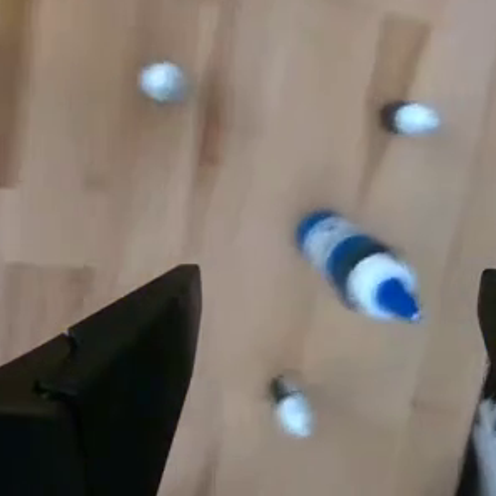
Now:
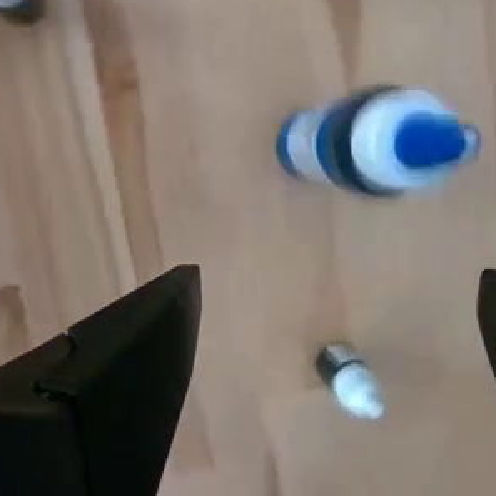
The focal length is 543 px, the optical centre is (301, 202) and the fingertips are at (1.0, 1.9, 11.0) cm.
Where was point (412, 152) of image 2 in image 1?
[386, 303]
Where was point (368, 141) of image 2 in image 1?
[363, 282]
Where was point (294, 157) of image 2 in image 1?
[309, 249]
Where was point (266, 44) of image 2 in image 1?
[314, 159]
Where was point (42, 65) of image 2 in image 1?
[163, 131]
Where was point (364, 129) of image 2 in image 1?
[363, 274]
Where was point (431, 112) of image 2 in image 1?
[404, 282]
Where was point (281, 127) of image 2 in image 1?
[305, 219]
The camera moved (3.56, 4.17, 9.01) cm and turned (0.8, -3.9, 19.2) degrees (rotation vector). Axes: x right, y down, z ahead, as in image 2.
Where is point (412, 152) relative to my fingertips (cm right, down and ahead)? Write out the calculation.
Match in image 1: (386, 303)
Lens distortion: small
Without the rotation = (386, 303) rotated by (-0.8, 3.9, -19.2) degrees = (454, 272)
Disparity in y = 272 - 152 = 120 px
Pixels from centre = 272 - 202 = 70 px
Depth = (focal length · move down - pixels from centre · move ahead) / disparity = (543 · 4.17 - 70 · 9.01) / 120 = (2264.31 - 630.7) / 120 = 1633.61 / 120 = 13.6 cm
Right of the camera = (x - centre x) · depth / focal length = (412 - 301) · 13.6 / 543 = 2.8 cm
Down from the camera = (y - centre y) · depth / focal length = (152 - 202) · 13.6 / 543 = -1.3 cm
From the fingertips = (right, down, depth) - fingertips = (2.8, -1.3, 13.6) - (1.0, 1.9, 11.0) = (1.8, -3.2, 2.6) cm
Is that point where the fingertips would close? no
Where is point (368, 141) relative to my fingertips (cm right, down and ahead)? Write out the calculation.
Match in image 1: (363, 282)
Lens distortion: small
Without the rotation = (363, 282) rotated by (-0.8, 3.9, -19.2) degrees = (425, 259)
Disparity in y = 259 - 141 = 118 px
Pixels from centre = 259 - 202 = 57 px
Depth = (focal length · move down - pixels from centre · move ahead) / disparity = (543 · 4.17 - 57 · 9.01) / 118 = (2264.31 - 513.57) / 118 = 1750.74 / 118 = 14.8 cm
Right of the camera = (x - centre x) · depth / focal length = (368 - 301) · 14.8 / 543 = 1.8 cm
Down from the camera = (y - centre y) · depth / focal length = (141 - 202) · 14.8 / 543 = -1.7 cm
From the fingertips = (right, down, depth) - fingertips = (1.8, -1.7, 14.8) - (1.0, 1.9, 11.0) = (0.8, -3.6, 3.8) cm
Is that point where the fingertips would close? no
